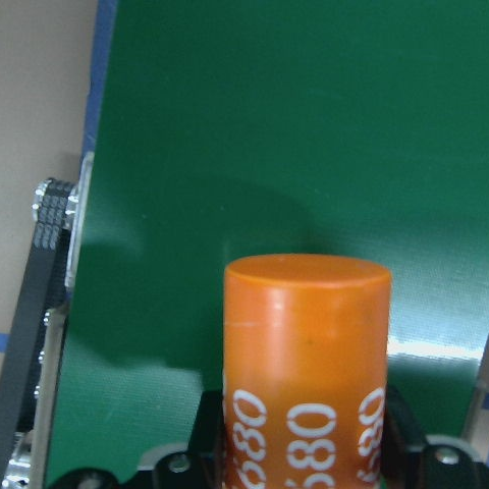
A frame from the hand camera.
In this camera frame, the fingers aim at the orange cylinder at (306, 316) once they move up.
